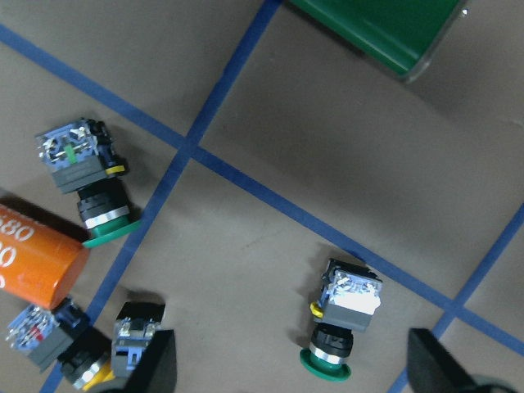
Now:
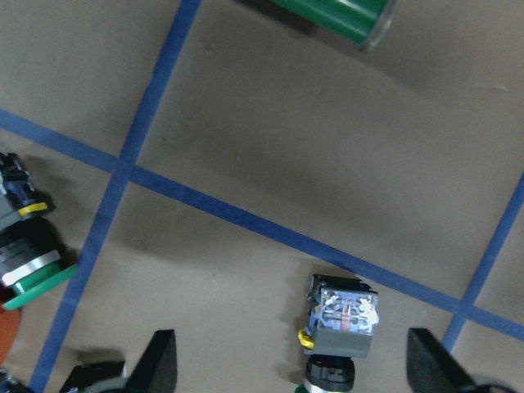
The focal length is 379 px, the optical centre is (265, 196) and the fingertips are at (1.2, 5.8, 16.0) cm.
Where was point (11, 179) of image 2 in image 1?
[100, 143]
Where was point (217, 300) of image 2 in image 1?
[247, 267]
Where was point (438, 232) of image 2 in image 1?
[442, 239]
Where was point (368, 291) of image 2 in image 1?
[375, 279]
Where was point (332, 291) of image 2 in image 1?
[345, 274]
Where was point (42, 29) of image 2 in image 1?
[139, 23]
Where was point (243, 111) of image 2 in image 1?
[293, 113]
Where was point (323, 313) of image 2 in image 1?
[334, 290]
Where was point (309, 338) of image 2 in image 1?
[320, 309]
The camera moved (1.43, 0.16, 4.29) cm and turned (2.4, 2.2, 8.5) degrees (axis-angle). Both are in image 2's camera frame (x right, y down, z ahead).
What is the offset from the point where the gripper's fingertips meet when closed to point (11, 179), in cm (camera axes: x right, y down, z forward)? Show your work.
Same point in image 1: (100, 143)
Lens distortion: small
With the camera's turn undone = (100, 143) rotated by (-2.4, -2.2, -8.5) degrees = (78, 185)
Shift in x = 78 - 11 = 67 px
Pixels from centre = 78 - 265 = -187 px
Depth = (focal length * move right - pixels from centre * move ahead) / shift = (379 * 1.43 - (-187) * 4.29) / 67 = (541.97 - (-802.23)) / 67 = 1344.2 / 67 = 20.1 cm
Right of the camera = (x - centre x) * depth / focal length = (11 - 265) * 20.1 / 379 = -13.5 cm
Down from the camera = (y - centre y) * depth / focal length = (179 - 196) * 20.1 / 379 = -0.9 cm
Offset = (right, down, depth) - fingertips = (-13.5, -0.9, 20.1) - (1.2, 5.8, 16.0) = (-14.7, -6.7, 4.1) cm
Would the fingertips close on that exact spot? no
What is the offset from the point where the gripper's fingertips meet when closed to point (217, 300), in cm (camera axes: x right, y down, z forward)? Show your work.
Same point in image 1: (247, 267)
Lens distortion: small
With the camera's turn undone = (247, 267) rotated by (-2.4, -2.2, -8.5) degrees = (244, 287)
Shift in x = 244 - 217 = 27 px
Pixels from centre = 244 - 265 = -21 px
Depth = (focal length * move right - pixels from centre * move ahead) / shift = (379 * 1.43 - (-21) * 4.29) / 27 = (541.97 - (-90.09)) / 27 = 632.06 / 27 = 23.4 cm
Right of the camera = (x - centre x) * depth / focal length = (217 - 265) * 23.4 / 379 = -3.0 cm
Down from the camera = (y - centre y) * depth / focal length = (300 - 196) * 23.4 / 379 = 6.4 cm
Offset = (right, down, depth) - fingertips = (-3.0, 6.4, 23.4) - (1.2, 5.8, 16.0) = (-4.2, 0.6, 7.4) cm
Would the fingertips close on that exact spot? no
